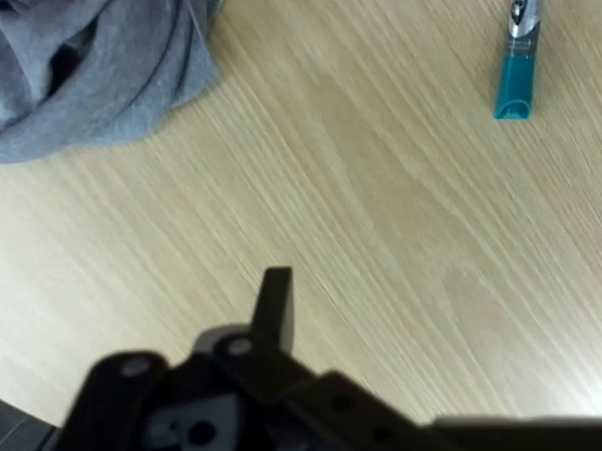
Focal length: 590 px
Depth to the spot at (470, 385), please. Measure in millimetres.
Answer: 415 millimeters
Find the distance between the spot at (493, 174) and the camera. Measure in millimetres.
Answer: 341 millimeters
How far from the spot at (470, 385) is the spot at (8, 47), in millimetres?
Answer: 355 millimeters
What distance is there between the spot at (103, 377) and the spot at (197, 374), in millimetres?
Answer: 17 millimeters
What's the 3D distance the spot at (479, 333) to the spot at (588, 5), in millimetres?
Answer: 214 millimeters
